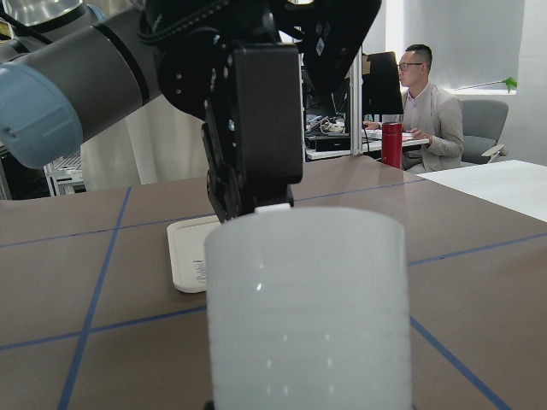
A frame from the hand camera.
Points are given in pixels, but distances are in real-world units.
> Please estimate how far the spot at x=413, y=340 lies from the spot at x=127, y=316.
The direct distance between the spot at x=413, y=340 and the spot at x=127, y=316 works out to 14.7 inches.
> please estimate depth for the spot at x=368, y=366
The distance between the lens and the spot at x=368, y=366 is 4.8 inches.
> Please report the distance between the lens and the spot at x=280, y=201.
The distance between the lens and the spot at x=280, y=201 is 8.3 inches.
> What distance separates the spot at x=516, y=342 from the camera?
The distance from the camera to the spot at x=516, y=342 is 17.1 inches.
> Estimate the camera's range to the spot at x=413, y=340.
Along the camera's viewing axis, the spot at x=413, y=340 is 17.8 inches out.
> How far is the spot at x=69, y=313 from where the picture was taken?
From where the picture was taken, the spot at x=69, y=313 is about 22.3 inches away.
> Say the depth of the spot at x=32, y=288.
The spot at x=32, y=288 is at a depth of 25.4 inches.
